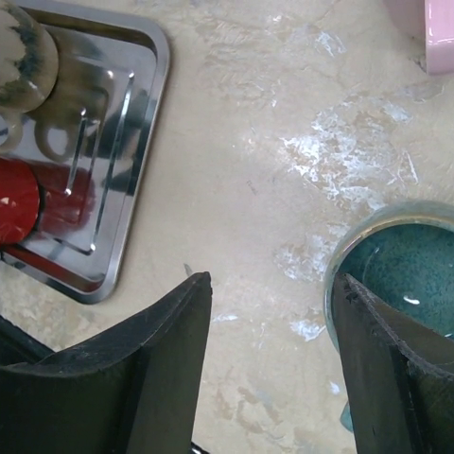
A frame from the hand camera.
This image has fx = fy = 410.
Since the lavender ceramic mug located at [434, 19] won't move, the cream mug located at [2, 43] must go to the right in the image to meet it.
the depth move for the cream mug located at [2, 43] to reach the lavender ceramic mug located at [434, 19], relative to the camera, is closer
